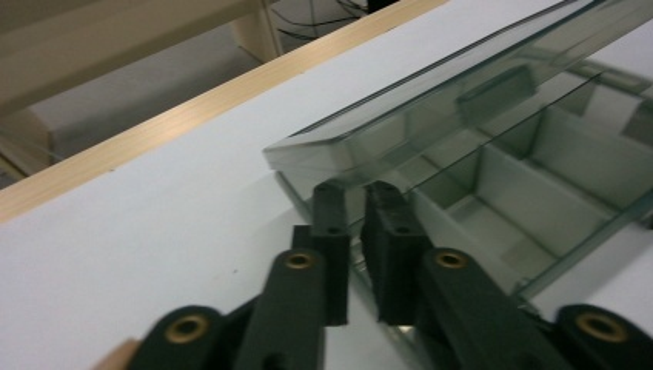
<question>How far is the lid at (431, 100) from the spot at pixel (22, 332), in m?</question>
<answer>approx. 0.26 meters</answer>
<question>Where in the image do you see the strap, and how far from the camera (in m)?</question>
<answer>I don't see any strap in this image.</answer>
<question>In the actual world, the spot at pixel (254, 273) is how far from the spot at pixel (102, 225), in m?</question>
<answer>approx. 0.14 meters</answer>
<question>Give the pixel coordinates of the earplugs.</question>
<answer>I can't tell, because I don't see any earplugs.</answer>
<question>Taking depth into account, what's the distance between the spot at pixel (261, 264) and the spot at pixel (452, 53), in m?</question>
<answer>approx. 0.27 meters</answer>
